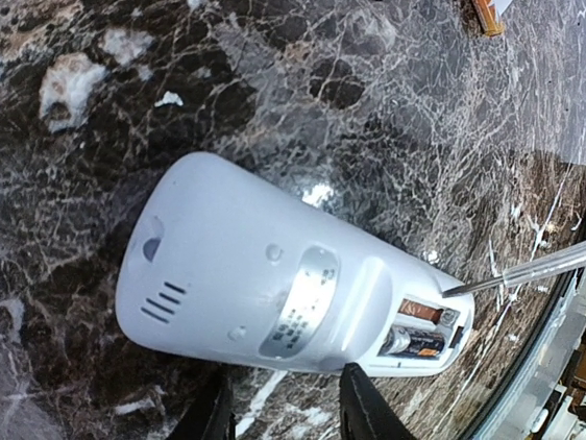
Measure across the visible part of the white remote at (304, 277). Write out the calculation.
Actual size ≈ 4.0 cm
Opposite edges: (259, 366), (335, 217)
Apparent size = √((335 − 259)² + (366 − 217)²) = 167 px
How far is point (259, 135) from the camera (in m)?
0.088
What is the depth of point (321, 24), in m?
0.092
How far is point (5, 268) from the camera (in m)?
0.061
